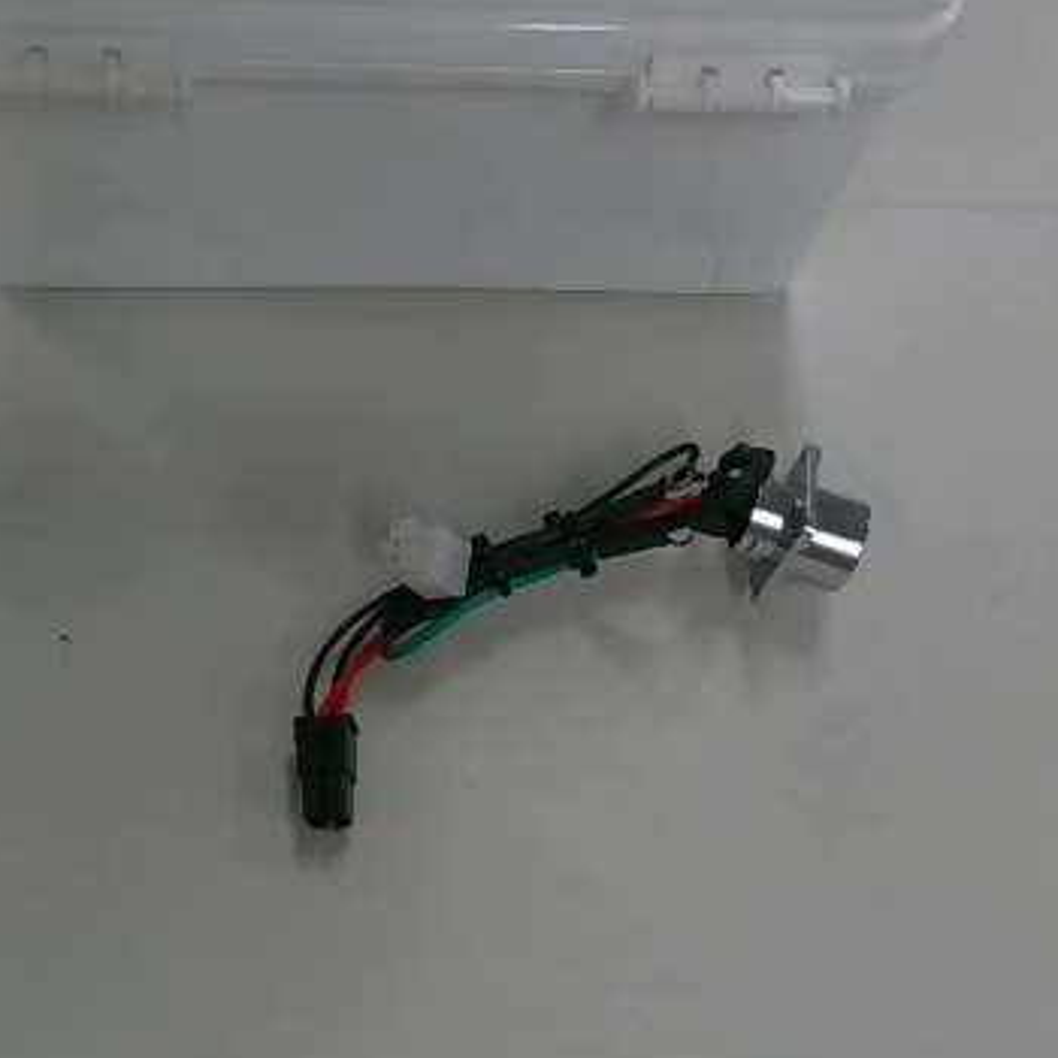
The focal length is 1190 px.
**Question:** Does the black plug at <324, 754> fit in 3 cm of space side to side? True or false?
**Answer:** true

**Question:** If you measured the black plug at <324, 754> with a tape, what would you get along its longest side?
**Answer:** 2.6 cm

